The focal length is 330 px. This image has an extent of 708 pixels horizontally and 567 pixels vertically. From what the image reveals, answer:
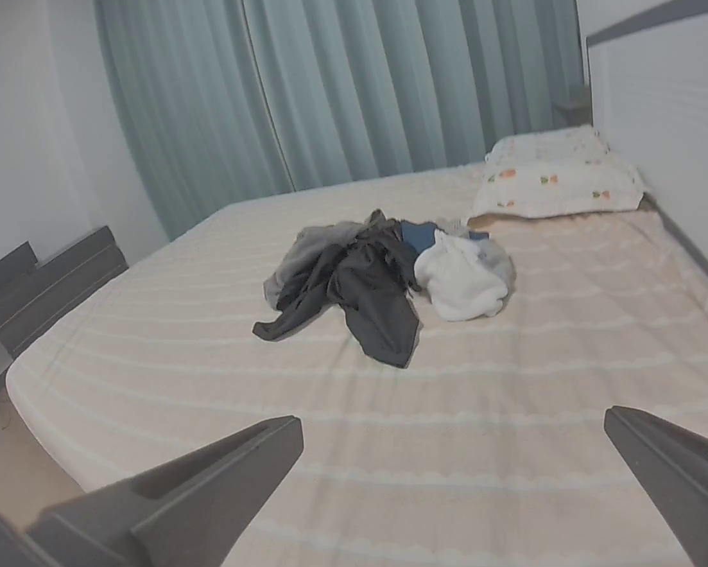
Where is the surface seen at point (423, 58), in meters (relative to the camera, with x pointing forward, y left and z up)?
(1.349, -0.280, 1.069)

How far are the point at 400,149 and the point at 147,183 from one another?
7.658ft

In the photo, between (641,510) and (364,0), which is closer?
(641,510)

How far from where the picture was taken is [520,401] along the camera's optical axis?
349 mm

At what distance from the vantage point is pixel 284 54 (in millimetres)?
1625

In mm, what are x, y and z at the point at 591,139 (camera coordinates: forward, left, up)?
(829, -753, 469)

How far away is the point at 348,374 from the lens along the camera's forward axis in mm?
496

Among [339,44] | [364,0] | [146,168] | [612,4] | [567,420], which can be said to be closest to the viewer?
[567,420]

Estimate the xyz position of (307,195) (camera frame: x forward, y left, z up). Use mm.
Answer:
(1592, 234, 414)

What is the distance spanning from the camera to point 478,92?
136.3cm

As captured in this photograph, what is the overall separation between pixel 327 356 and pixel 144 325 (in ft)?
2.10

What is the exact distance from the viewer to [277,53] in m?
1.64

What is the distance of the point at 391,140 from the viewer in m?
1.66

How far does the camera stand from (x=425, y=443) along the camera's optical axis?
356mm

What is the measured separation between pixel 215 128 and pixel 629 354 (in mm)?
2455

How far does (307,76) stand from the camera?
1646 mm

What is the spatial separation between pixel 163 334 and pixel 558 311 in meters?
0.87

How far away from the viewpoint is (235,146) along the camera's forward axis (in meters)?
2.10

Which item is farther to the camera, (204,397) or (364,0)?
(364,0)

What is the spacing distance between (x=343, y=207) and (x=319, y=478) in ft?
3.34

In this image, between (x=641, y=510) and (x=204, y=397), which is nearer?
(x=641, y=510)

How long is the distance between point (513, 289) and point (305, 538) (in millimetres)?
464

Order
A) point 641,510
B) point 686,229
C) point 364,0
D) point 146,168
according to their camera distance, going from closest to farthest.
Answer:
point 641,510 < point 686,229 < point 364,0 < point 146,168
